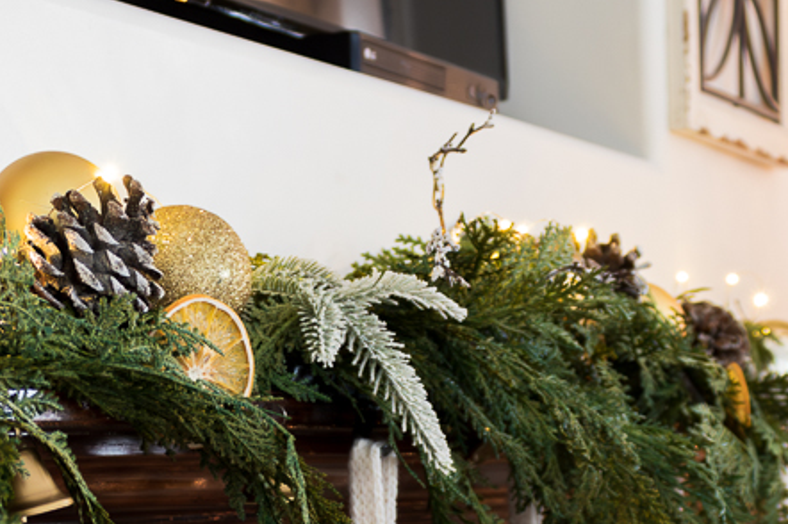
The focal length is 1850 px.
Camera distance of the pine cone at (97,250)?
99 centimetres
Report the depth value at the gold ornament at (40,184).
104 centimetres
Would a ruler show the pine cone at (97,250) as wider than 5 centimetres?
Yes
